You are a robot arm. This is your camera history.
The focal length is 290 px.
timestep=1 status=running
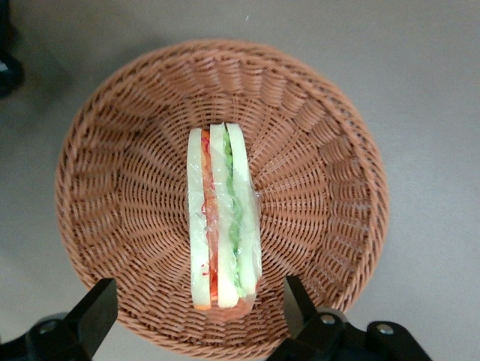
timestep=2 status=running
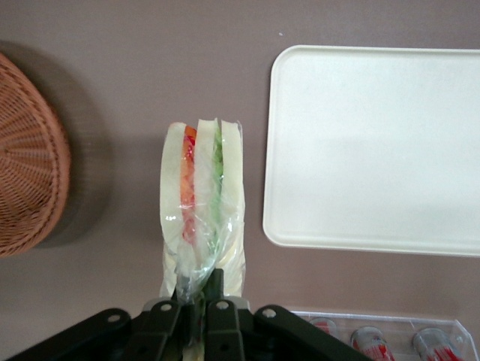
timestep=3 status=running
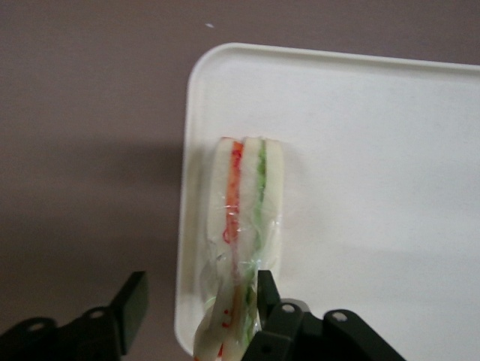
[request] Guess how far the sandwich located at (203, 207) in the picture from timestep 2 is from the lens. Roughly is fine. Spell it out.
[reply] one hundred forty-one millimetres
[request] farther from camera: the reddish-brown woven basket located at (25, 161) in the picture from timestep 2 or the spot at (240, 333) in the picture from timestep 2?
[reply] the reddish-brown woven basket located at (25, 161) in the picture from timestep 2
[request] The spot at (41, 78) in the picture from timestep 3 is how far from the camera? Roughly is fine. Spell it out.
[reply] two hundred thirty-four millimetres
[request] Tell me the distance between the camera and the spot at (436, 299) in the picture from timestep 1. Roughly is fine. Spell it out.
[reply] three hundred eighteen millimetres
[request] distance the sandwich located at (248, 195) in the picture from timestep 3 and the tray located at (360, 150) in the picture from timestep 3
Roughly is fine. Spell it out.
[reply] one hundred ten millimetres
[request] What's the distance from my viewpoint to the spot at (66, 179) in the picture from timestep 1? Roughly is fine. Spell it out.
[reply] two hundred fifty-four millimetres
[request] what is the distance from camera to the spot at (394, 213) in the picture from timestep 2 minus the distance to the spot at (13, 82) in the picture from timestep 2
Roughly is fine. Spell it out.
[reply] seventy-nine millimetres
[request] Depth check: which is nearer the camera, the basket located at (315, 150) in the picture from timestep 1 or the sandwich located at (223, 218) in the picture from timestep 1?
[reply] the sandwich
